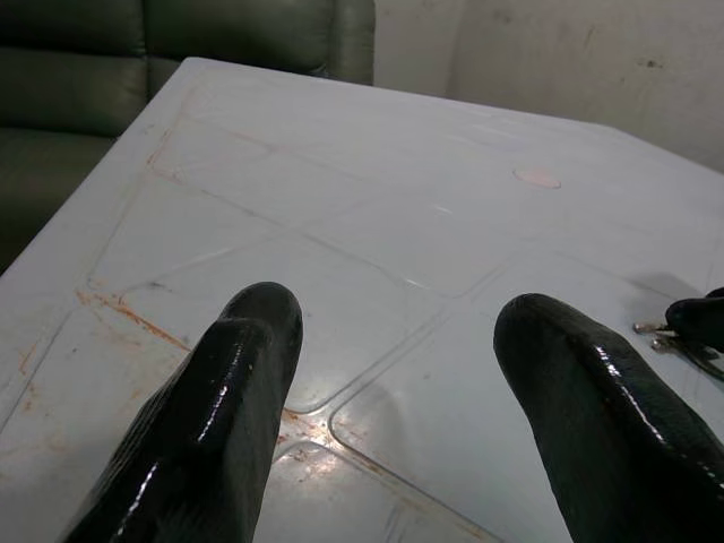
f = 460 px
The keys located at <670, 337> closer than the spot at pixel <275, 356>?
Nope
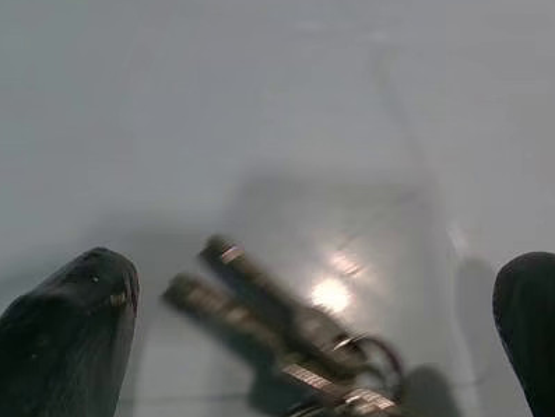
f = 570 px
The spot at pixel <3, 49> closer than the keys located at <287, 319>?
Nope
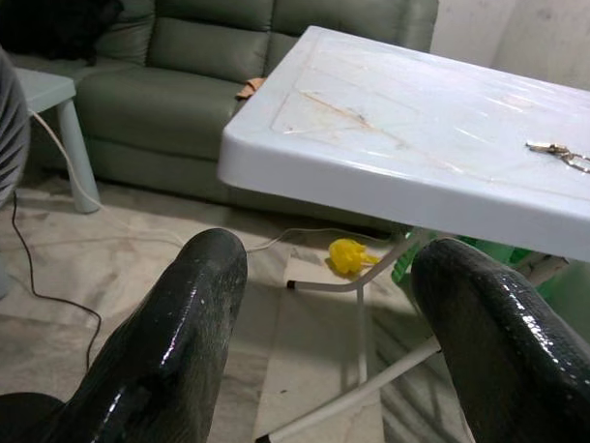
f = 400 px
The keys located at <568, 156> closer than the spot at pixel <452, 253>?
Nope
